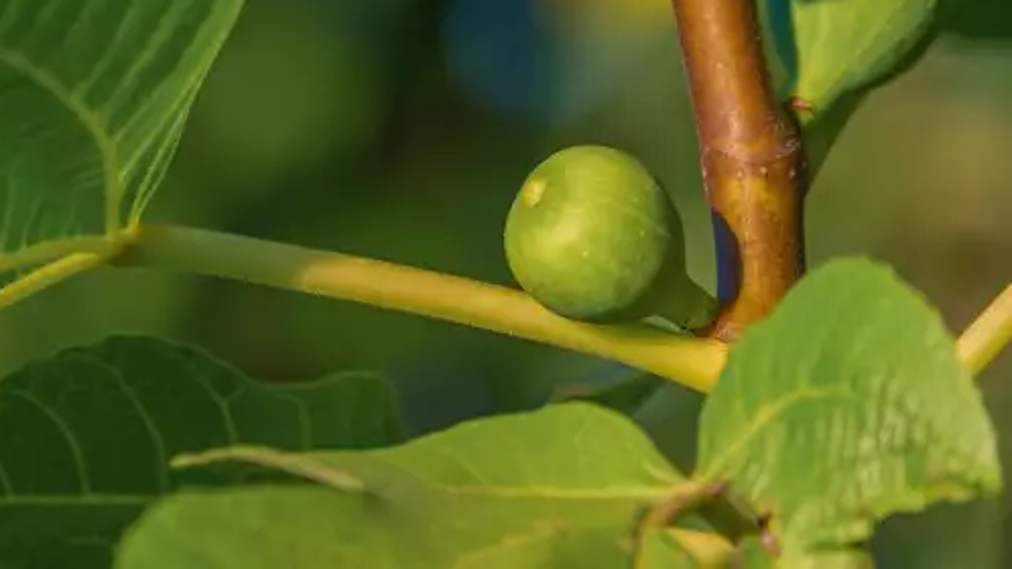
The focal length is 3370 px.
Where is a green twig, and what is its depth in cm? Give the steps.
Pixel: (419, 299)
Edges: (139, 238), (718, 360)
Size in pixels = sqrt((718 - 139)^2 + (360 - 238)^2) = 592 px
Real size ≈ 7.1 cm
Depth = focal length * real size / size in pixels = 3370 * 7.1 / 592 = 40.4 cm
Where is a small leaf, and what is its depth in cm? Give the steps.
Pixel: (848, 413)
Edges: (702, 478), (950, 348)
Size in pixels = sqrt((950 - 702)^2 + (478 - 348)^2) = 280 px
Real size ≈ 2.9 cm
Depth = focal length * real size / size in pixels = 3370 * 2.9 / 280 = 34.9 cm
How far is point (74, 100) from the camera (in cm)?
37.0
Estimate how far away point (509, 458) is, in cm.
36.5
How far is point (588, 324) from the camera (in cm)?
40.5
